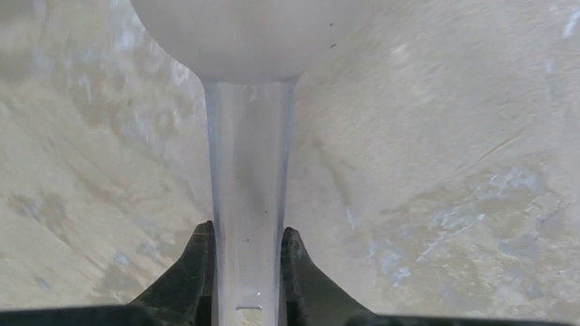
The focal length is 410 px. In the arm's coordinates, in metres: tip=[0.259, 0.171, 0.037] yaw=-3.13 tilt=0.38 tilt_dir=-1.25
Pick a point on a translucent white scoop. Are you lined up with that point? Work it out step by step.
Translucent white scoop: pixel (243, 13)
Spot straight below the gripper: (259, 213)
Gap right in the picture ≈ 0.001 m
Gap up in the picture ≈ 0.083 m
Picture right, in the arm's axes = (cos(yaw), sin(yaw)) = (cos(-3.13), sin(-3.13)) = (-1.000, -0.012)
Picture up, in the arm's axes = (-sin(yaw), cos(yaw)) = (0.012, -1.000)
Move = gap right · picture right + gap up · picture up = 0.001 · (-1.000, -0.012) + 0.083 · (0.012, -1.000) = (0.000, -0.083) m
Target = tip + move = (0.259, 0.171) + (0.000, -0.083) = (0.259, 0.088) m
Distance to move = √(0.000² + (-0.083)²) = 0.083 m
Lined up (within 0.02 m)? 0.083 ≥ 0.02, so no
